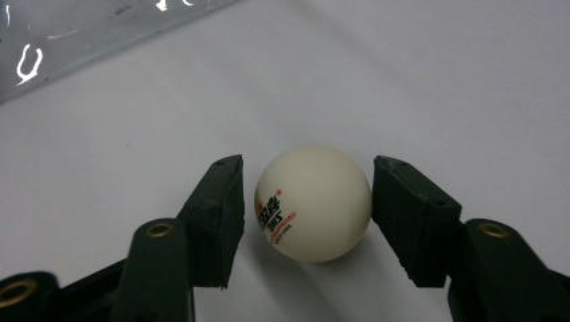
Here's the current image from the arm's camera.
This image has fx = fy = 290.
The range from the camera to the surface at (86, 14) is 18.0cm.
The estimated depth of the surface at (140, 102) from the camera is 14.6cm.
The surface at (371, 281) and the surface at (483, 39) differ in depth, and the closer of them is the surface at (371, 281).
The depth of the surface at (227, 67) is 15.9cm.
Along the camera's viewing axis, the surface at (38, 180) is 12.4cm out.
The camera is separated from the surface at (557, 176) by 12.9cm.
